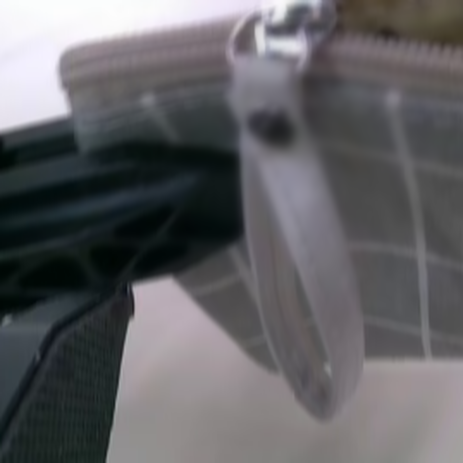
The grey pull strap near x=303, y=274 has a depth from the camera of 4 in.
